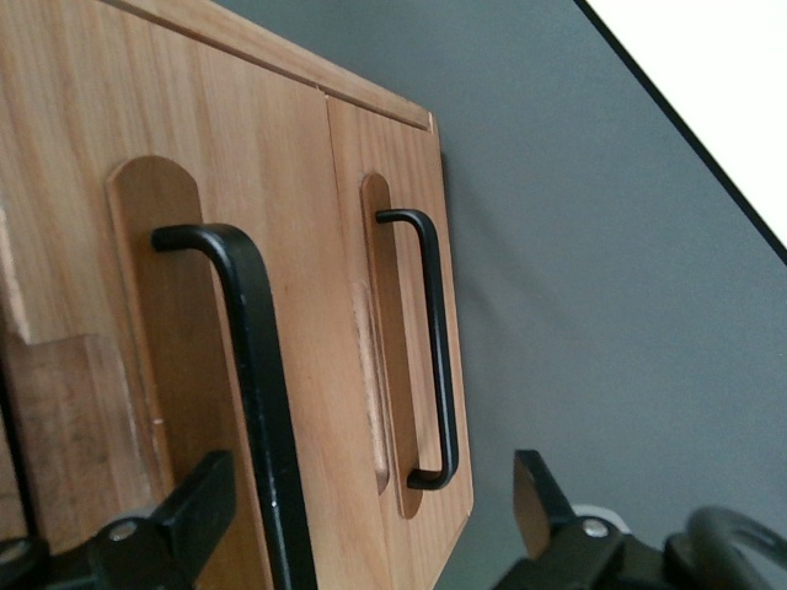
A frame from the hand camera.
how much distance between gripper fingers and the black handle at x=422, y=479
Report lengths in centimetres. 15 centimetres
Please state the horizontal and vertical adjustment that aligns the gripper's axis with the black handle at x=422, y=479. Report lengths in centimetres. 2 centimetres right, 8 centimetres down
